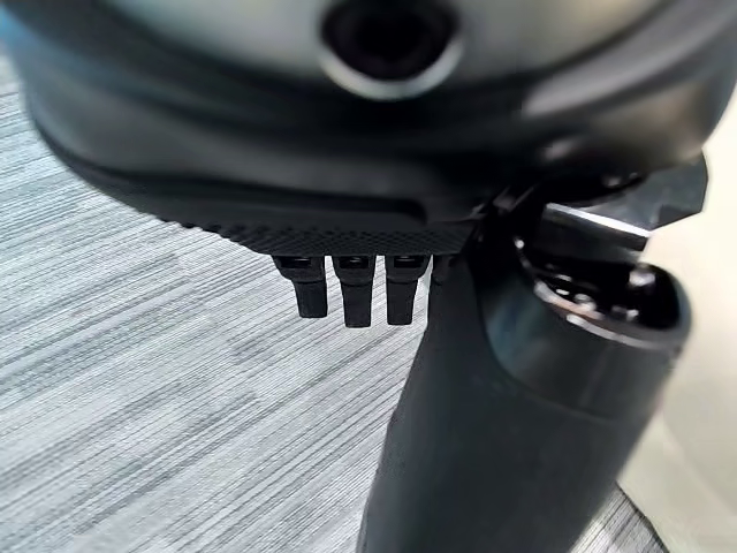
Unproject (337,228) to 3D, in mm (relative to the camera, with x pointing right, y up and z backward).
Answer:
(-10, 12, -71)

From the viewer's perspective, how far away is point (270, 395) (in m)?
0.57

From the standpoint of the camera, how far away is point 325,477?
54.7 cm

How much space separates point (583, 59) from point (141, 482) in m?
0.67

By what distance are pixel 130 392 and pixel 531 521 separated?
0.64 metres

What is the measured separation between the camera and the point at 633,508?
601 mm

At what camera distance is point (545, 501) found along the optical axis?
61 millimetres

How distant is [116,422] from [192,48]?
2.123 feet

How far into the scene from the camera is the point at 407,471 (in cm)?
7.7

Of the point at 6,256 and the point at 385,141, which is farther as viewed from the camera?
the point at 6,256

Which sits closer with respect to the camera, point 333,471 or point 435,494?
point 435,494

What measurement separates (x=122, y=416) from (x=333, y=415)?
313mm

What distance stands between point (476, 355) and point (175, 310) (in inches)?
25.24

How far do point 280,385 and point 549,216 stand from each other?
0.58 meters

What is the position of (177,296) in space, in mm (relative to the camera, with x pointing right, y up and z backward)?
(-351, -11, -591)

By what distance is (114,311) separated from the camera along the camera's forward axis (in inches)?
22.35

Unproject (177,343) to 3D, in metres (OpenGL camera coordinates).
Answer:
(-0.337, -0.088, -0.568)

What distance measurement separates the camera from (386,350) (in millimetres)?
626

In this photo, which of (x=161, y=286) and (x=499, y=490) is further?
(x=161, y=286)

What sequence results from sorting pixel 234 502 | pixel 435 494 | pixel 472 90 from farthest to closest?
pixel 234 502 > pixel 435 494 > pixel 472 90

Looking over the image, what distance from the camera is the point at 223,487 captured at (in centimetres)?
51.8

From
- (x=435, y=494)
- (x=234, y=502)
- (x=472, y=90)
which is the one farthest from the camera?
(x=234, y=502)

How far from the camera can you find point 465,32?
43 millimetres
